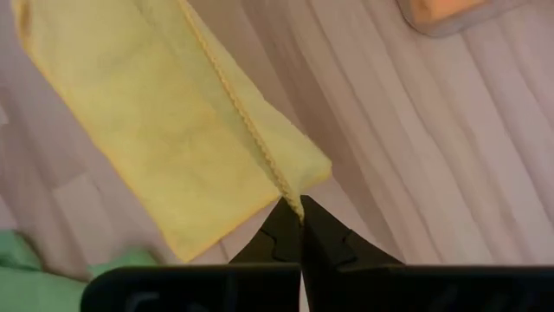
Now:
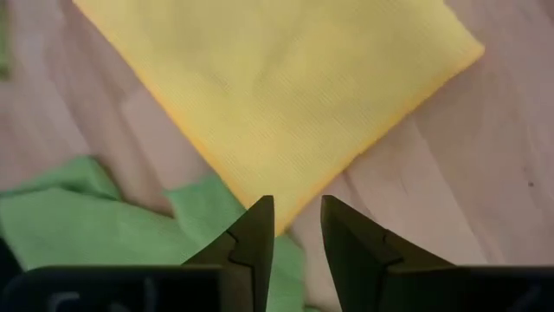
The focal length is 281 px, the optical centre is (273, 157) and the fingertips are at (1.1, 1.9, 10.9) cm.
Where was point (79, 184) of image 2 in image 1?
[0, 257]
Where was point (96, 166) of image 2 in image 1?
[21, 241]
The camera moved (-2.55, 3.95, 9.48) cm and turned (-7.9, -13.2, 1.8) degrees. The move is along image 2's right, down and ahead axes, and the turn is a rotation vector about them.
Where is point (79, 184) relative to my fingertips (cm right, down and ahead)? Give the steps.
Match in image 1: (0, 257)
Lens distortion: small
Without the rotation = (0, 257) rotated by (7.9, 13.2, -1.8) degrees = (113, 209)
Shift in x = 113 - 79 = 34 px
Pixels from centre = 113 - 273 = -160 px
Depth = (focal length · move right - pixels from centre · move ahead) / shift = (281 · (-2.55) - (-160) · 9.48) / 34 = (-716.55 - (-1516.8)) / 34 = 800.25 / 34 = 23.5 cm
Right of the camera ≈ -16.5 cm
Down from the camera ≈ 2.3 cm
From the fingertips = (right, down, depth) - fingertips = (-16.5, 2.3, 23.5) - (1.1, 1.9, 10.9) = (-17.6, 0.4, 12.6) cm
Would the fingertips close on that exact spot? no
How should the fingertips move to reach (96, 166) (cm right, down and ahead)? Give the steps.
Match in image 1: (21, 241)
Lens distortion: small
Without the rotation = (21, 241) rotated by (7.9, 13.2, -1.8) degrees = (126, 196)
Shift in x = 126 - 96 = 30 px
Pixels from centre = 126 - 273 = -147 px
Depth = (focal length · move right - pixels from centre · move ahead) / shift = (281 · (-2.55) - (-147) · 9.48) / 30 = (-716.55 - (-1393.56)) / 30 = 677.01 / 30 = 22.6 cm
Right of the camera ≈ -14.4 cm
Down from the camera ≈ 0.8 cm
From the fingertips = (right, down, depth) - fingertips = (-14.4, 0.8, 22.6) - (1.1, 1.9, 10.9) = (-15.5, -1.1, 11.7) cm
Would the fingertips close on that exact spot? no
